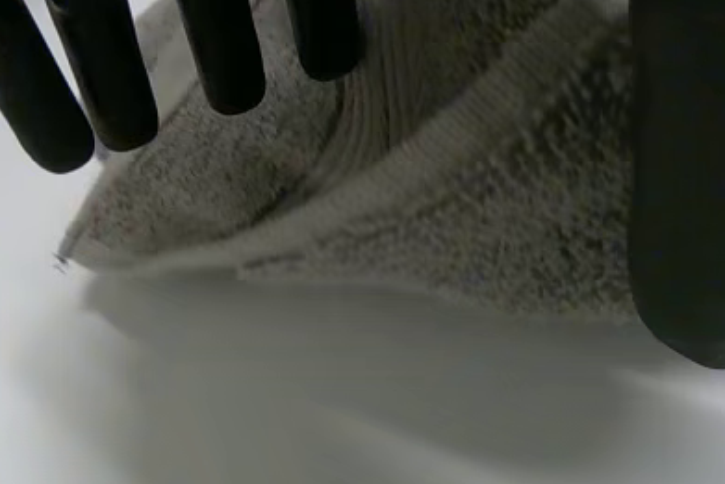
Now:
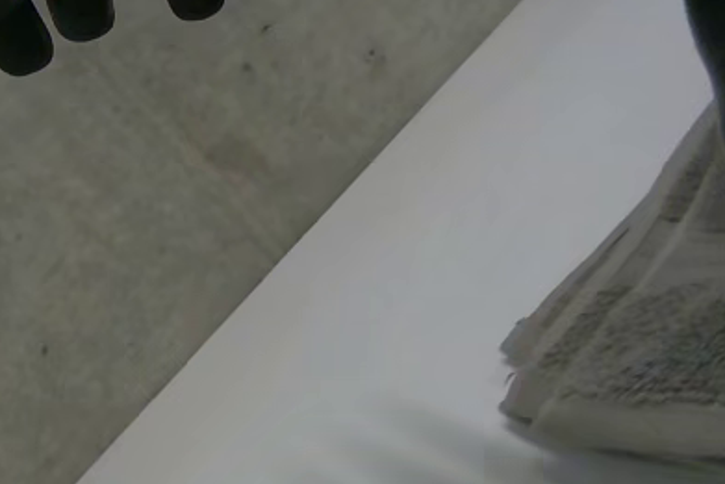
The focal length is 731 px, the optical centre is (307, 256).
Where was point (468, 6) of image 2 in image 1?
out of view
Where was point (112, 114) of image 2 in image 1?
out of view
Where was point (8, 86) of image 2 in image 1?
out of view
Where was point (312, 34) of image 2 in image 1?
out of view
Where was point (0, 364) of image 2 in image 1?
out of view
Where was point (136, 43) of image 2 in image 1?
out of view
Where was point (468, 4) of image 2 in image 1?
out of view
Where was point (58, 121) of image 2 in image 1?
out of view
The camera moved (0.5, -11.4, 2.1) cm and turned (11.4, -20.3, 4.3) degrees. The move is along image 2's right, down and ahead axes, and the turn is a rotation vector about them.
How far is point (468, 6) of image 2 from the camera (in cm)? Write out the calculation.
In image 1: out of view, so can't triangulate
Depth ≈ 78.0 cm
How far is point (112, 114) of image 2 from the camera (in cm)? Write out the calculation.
In image 1: out of view, so can't triangulate
Depth ≈ 63.4 cm
